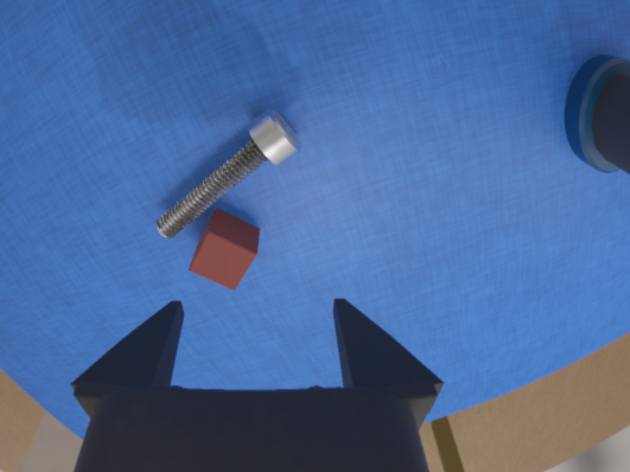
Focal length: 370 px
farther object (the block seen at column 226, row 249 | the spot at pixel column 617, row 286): The spot at pixel column 617, row 286
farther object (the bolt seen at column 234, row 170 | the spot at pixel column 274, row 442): The bolt seen at column 234, row 170
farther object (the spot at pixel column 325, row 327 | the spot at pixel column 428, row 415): The spot at pixel column 428, row 415
